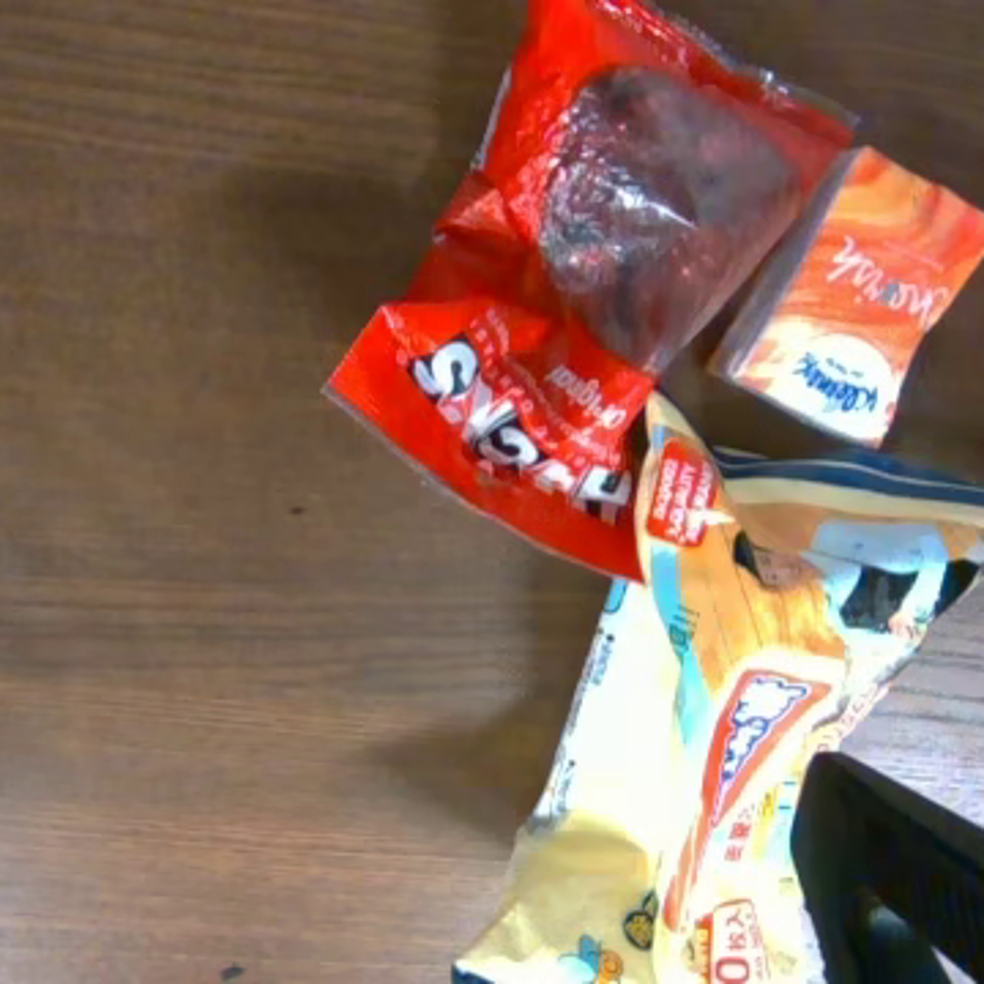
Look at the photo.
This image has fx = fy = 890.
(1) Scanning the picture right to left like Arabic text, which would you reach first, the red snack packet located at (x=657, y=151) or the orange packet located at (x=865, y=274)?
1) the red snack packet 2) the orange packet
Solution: 2
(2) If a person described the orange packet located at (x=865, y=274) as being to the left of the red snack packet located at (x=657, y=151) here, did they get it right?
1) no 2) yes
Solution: 1
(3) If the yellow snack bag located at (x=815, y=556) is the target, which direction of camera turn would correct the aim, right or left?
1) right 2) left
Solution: 1
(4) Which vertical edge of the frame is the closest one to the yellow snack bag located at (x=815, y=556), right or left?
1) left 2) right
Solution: 2
